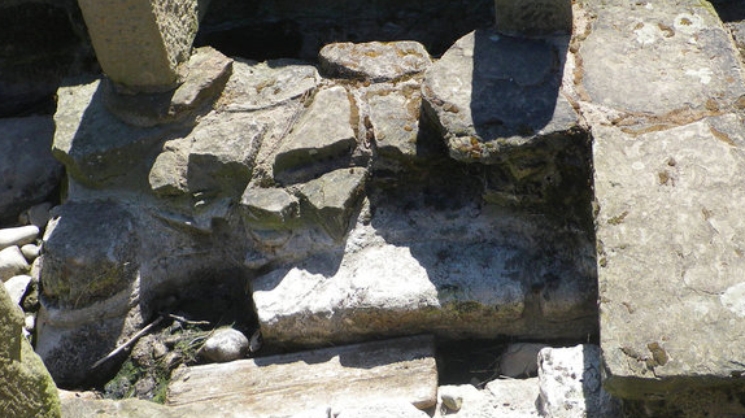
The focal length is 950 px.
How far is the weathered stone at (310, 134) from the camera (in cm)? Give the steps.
Opposite edges: (348, 91), (280, 182)
True span ≈ 38.0 cm
Span in the image = sqrt((348 - 280)^2 + (182 - 91)^2) = 114 px
Distance = focal length * true span / span in the image = 950 * 38.0 / 114 = 316.7 cm
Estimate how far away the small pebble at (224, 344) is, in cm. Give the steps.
Opposite edges: (199, 349), (249, 349)
True span ≈ 16.5 cm
Span in the image = 249 - 199 = 50 px
Distance = focal length * true span / span in the image = 950 * 16.5 / 50 = 313.5 cm
